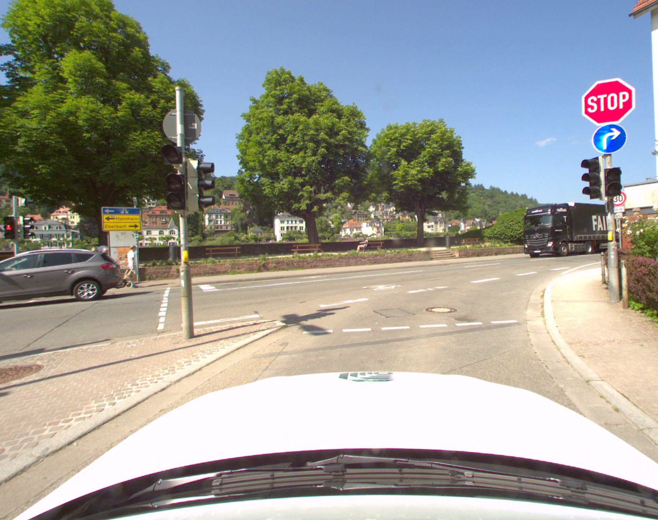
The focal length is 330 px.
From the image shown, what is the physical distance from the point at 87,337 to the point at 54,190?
639 inches

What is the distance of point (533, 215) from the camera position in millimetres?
23862

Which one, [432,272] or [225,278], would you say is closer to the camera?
[432,272]

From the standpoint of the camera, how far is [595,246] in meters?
24.5

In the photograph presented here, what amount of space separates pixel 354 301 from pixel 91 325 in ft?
18.7

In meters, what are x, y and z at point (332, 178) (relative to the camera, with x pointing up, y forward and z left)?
(6.73, 27.73, -0.40)

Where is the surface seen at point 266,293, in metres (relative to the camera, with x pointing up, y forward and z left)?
(-1.03, 10.78, 1.92)

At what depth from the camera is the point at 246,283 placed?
1501cm

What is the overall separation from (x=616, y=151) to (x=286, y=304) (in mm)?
8206

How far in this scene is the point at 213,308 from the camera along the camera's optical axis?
346 inches

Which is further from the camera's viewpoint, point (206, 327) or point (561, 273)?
point (561, 273)

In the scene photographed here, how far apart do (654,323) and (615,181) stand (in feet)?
9.79

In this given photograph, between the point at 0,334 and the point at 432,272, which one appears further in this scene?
the point at 432,272

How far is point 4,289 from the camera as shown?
1065cm

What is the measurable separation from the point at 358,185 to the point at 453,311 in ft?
81.4

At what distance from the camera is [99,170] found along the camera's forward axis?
70.8 ft

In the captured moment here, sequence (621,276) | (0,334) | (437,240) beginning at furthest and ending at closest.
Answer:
(437,240)
(0,334)
(621,276)

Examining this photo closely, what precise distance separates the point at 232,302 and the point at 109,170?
13.6 m

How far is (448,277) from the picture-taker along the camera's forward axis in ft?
42.1

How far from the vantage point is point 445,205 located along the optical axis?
32993 millimetres

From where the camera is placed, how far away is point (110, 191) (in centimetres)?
2514

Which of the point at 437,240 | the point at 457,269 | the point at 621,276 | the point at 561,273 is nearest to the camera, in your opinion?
the point at 621,276

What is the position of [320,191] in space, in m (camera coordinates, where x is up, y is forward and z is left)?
(5.83, 28.51, 0.64)
